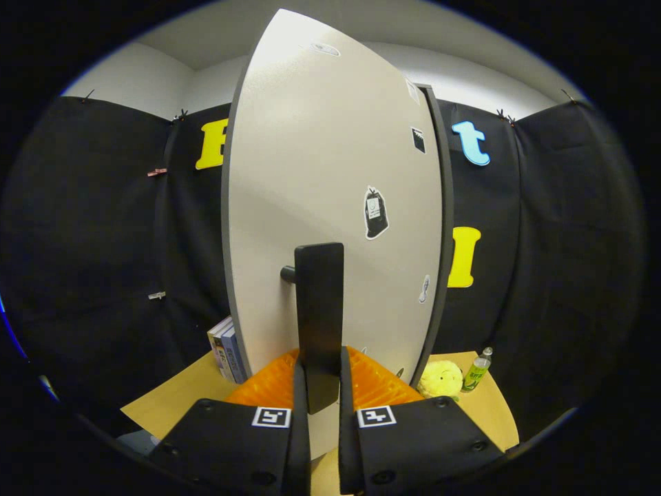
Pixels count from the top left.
In this image, the depth of the yellow plush toy at pixel (441, 379) is roughly 49.9 cm.
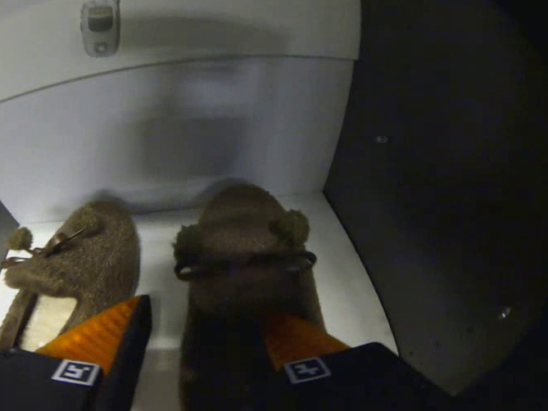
In this image, the depth of pixel (24, 356) is roughly 4.5 cm.
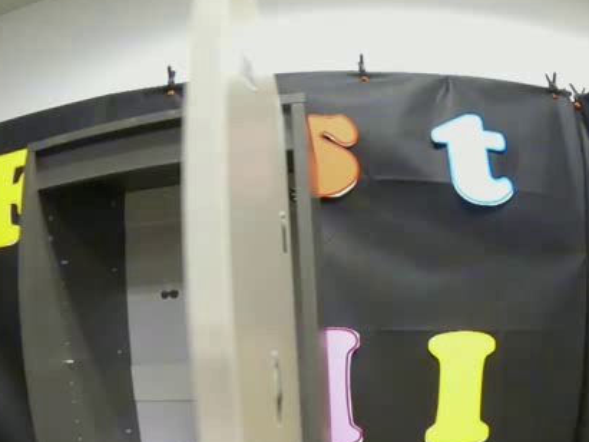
In this image, the depth of pixel (463, 336) is roughly 96.8 cm.
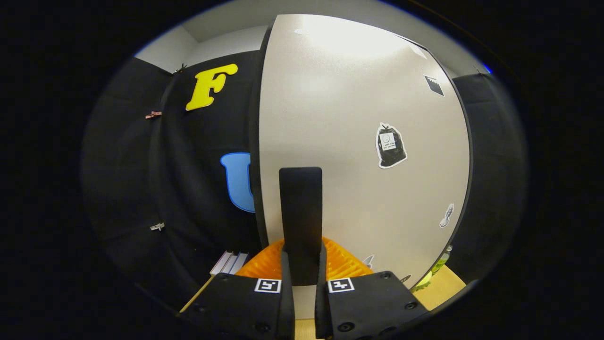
In this image, the depth of the pale cabinet door at pixel (358, 117) is roughly 14.2 cm.
